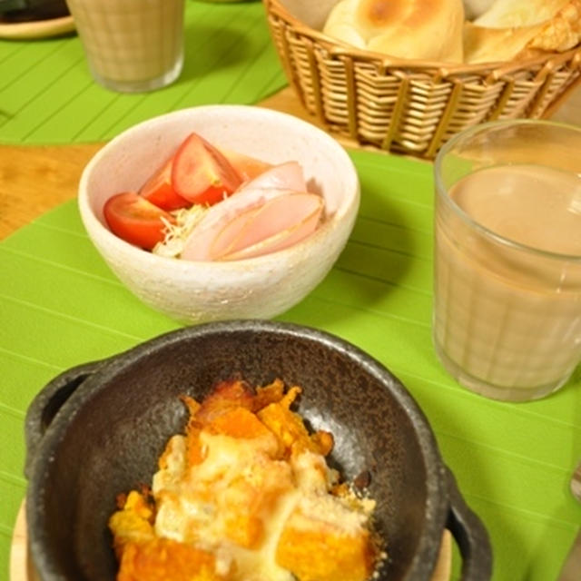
The cast iron skillet at (145, 411) is at a depth of 0.453 meters.
The z-distance from the camera to the pink ham slice at (254, 224) is 0.497 meters.
Comparing how far the tomato slice at (202, 172) and the surface at (402, 492) are from the camera, the nearer is the surface at (402, 492).
The distance from the camera to the white ceramic bowl at (226, 277) is 0.474 meters.
Looking through the camera, the surface at (194, 88) is about 0.691 meters away.
The distance between the lens and the surface at (576, 186) is 0.488 meters.
The camera sees the surface at (12, 477) at a depth of 0.456 meters.
